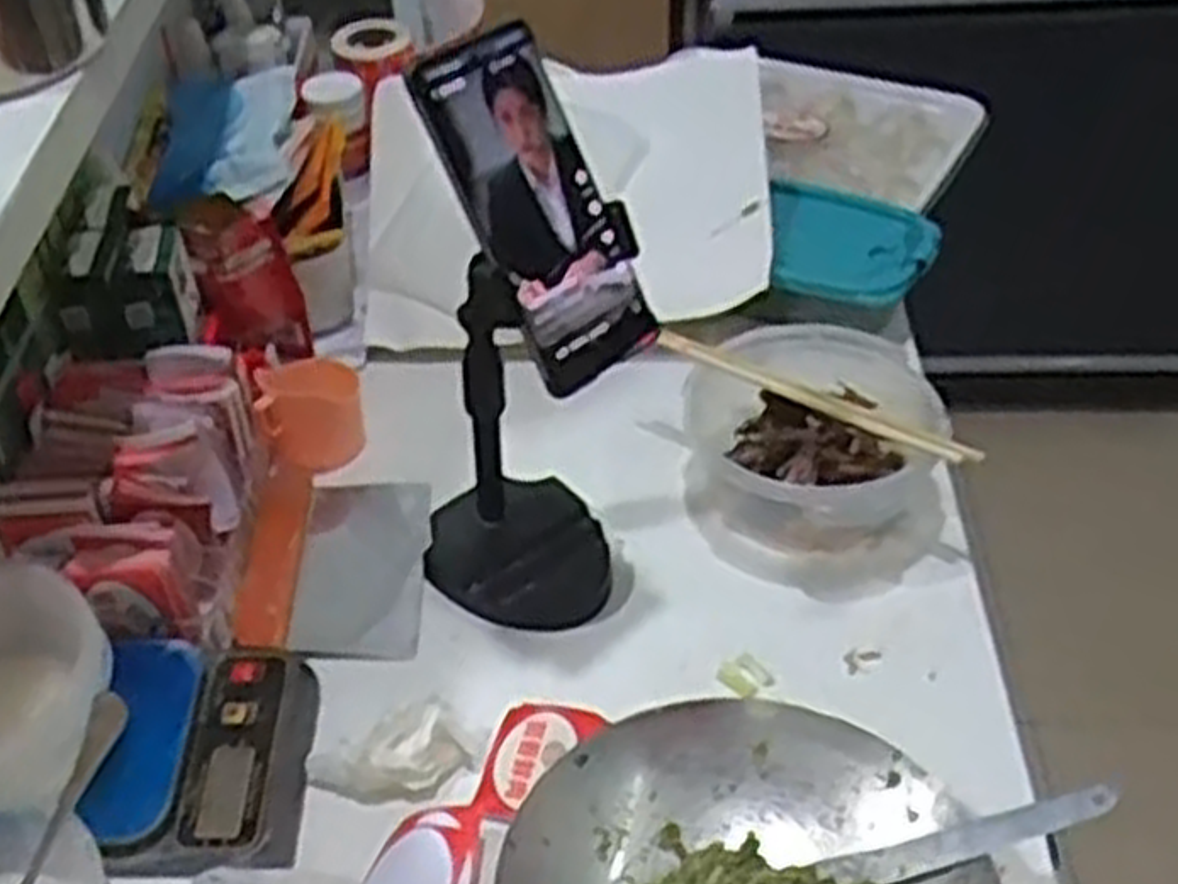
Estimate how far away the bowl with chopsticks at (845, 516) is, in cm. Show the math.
Edges: (820, 324), (820, 599)
Actual size ≈ 16.9 cm
Size in the image = 599 - 324 = 275 px
Focal length ≈ 1320 px
Depth = focal length * actual size / size in the image = 1320 * 16.9 / 275 = 81.1 cm
